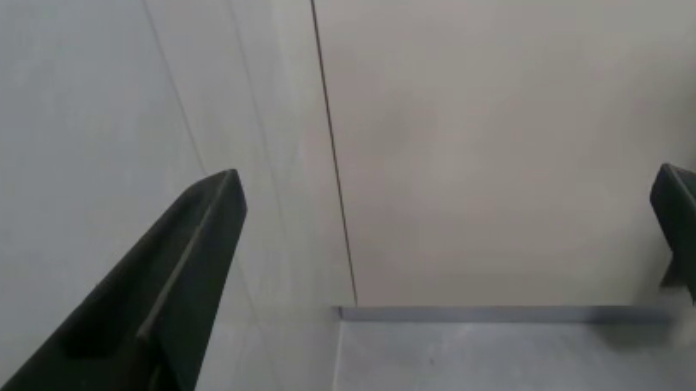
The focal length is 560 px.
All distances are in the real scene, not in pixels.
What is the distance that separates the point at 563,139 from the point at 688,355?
1.522 ft

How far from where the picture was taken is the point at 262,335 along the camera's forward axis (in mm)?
441

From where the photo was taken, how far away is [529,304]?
2.435ft

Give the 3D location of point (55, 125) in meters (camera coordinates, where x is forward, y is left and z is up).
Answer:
(0.199, 0.098, 0.023)

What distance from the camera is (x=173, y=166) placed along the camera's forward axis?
11.19 inches

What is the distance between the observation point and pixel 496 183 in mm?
591

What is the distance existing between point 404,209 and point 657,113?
281mm

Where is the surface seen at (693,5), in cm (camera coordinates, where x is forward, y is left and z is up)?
(43.7, -28.9, 16.0)

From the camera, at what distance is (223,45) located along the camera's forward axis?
0.347 meters

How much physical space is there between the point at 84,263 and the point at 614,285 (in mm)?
666

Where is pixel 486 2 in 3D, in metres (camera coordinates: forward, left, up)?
(0.454, -0.115, 0.160)

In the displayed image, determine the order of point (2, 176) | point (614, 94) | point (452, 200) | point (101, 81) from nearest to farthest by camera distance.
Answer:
point (2, 176), point (101, 81), point (614, 94), point (452, 200)

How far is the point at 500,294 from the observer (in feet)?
2.391

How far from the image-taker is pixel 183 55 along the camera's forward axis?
0.963ft

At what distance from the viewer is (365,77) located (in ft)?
1.690

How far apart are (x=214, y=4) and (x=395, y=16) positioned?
0.607 ft

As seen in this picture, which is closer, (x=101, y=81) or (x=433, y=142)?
(x=101, y=81)

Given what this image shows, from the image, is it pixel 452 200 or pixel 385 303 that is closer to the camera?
pixel 452 200

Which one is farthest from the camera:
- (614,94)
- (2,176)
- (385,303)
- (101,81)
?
(385,303)

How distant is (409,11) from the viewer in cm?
46.6

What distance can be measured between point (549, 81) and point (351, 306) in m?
0.417

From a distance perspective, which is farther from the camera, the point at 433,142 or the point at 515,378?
the point at 515,378

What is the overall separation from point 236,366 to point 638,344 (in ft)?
2.163
